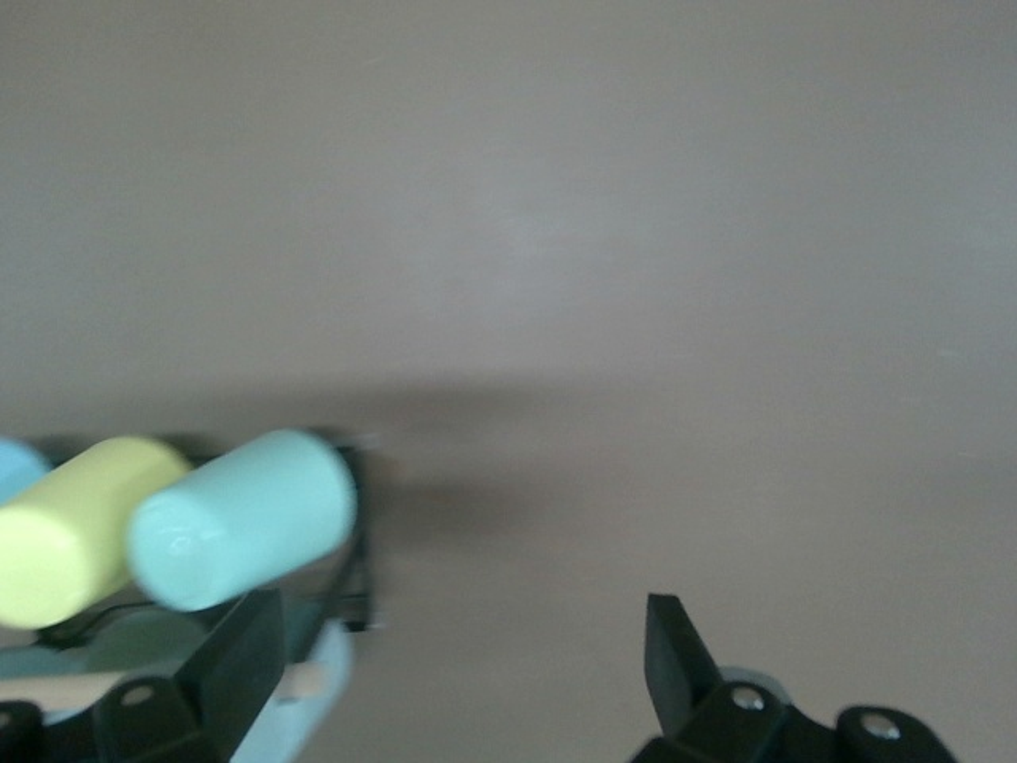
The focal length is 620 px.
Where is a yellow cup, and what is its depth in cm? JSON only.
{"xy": [72, 528], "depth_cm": 27.0}
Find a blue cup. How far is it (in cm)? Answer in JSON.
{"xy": [16, 468], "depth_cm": 33.4}
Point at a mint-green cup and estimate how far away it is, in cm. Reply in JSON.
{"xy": [239, 517], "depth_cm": 28.1}
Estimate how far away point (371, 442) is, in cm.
43.0
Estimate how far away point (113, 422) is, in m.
0.419
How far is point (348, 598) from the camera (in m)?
0.436
